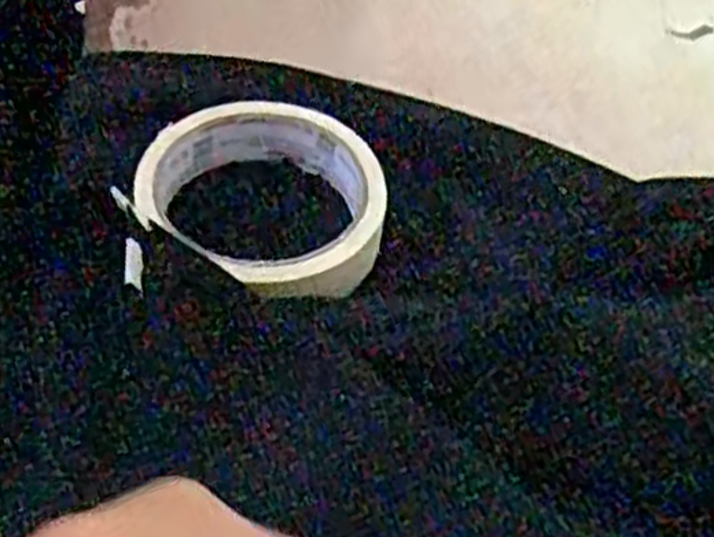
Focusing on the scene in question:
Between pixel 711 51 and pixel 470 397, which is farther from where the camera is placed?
pixel 711 51

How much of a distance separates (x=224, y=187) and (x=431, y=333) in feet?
0.397

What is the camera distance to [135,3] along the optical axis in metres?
0.484

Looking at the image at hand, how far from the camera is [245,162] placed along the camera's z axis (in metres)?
0.428

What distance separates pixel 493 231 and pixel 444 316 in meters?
0.039

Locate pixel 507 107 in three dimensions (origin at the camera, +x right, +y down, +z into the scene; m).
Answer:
(0.068, -0.074, 0.464)

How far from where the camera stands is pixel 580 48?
497mm

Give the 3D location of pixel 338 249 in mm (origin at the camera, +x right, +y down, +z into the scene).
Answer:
(-7, -7, 359)

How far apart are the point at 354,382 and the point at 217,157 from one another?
112 mm

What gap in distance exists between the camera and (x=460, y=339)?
0.373m

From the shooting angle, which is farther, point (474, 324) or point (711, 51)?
point (711, 51)

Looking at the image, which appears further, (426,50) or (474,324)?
(426,50)

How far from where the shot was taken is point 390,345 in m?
0.367

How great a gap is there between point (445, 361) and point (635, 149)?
0.153 meters

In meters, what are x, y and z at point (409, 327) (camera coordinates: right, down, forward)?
(0.019, 0.021, 0.369)

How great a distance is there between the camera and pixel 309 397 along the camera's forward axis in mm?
363

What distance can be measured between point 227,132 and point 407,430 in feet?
0.451

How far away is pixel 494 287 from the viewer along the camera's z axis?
37.8 centimetres

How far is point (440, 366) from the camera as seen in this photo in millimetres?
370

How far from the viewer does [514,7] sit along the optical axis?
512 mm

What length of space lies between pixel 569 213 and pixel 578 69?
12.8 cm
